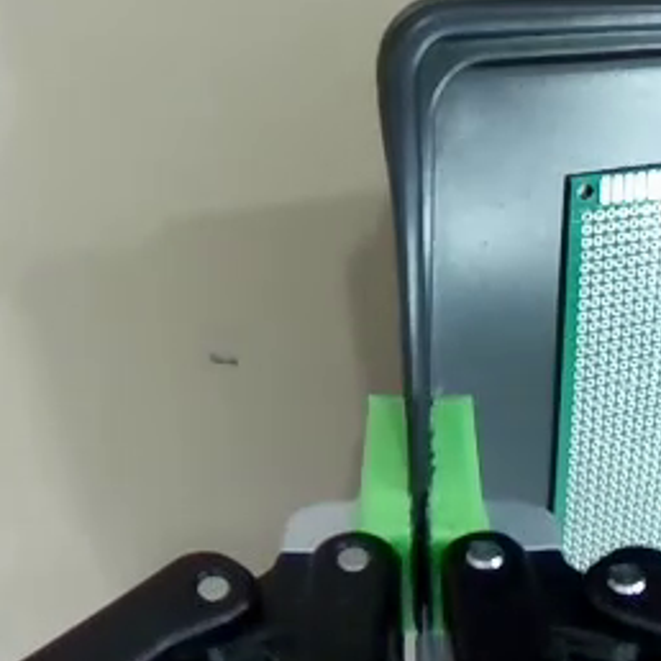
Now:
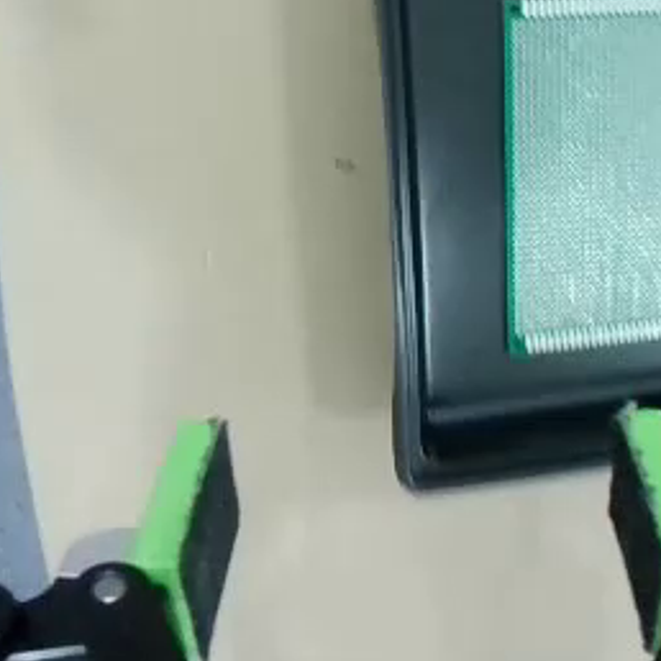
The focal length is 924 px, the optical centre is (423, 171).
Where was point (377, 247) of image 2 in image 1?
[286, 447]
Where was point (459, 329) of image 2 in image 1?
hidden
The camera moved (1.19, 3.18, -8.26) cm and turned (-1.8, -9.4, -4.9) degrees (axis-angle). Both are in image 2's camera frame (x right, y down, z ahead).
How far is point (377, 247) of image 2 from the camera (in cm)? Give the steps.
In image 1: (286, 447)
Lens distortion: too large to triangulate
Estimated depth ≈ 29.4 cm
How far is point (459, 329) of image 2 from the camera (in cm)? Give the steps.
In image 1: hidden, so can't triangulate
Estimated depth ≈ 30.3 cm
